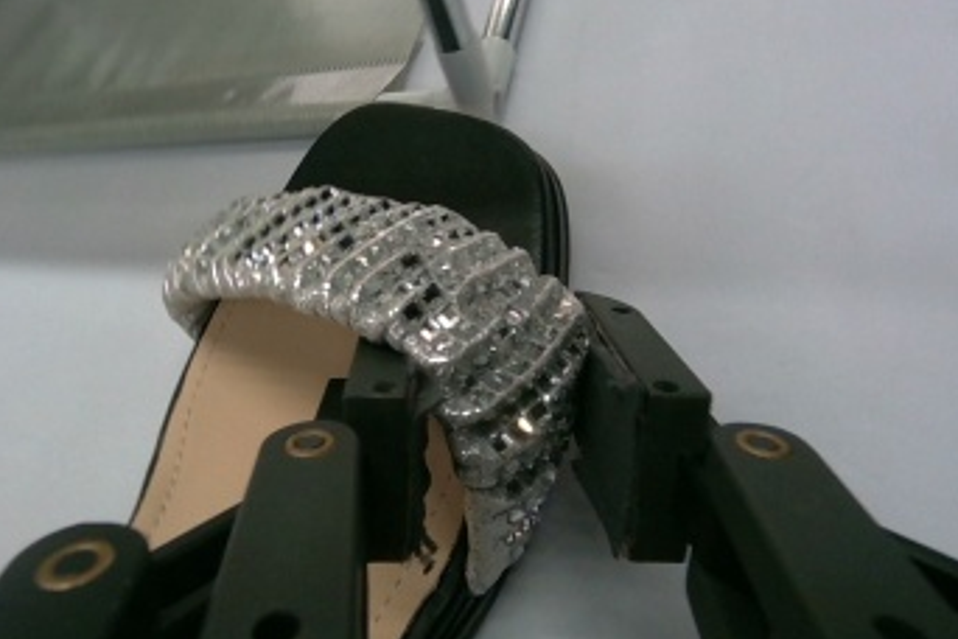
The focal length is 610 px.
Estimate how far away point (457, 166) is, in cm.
13.4
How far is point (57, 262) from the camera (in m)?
0.203
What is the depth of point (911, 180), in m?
0.126
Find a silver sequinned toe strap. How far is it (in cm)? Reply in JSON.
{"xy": [371, 267], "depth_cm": 8.4}
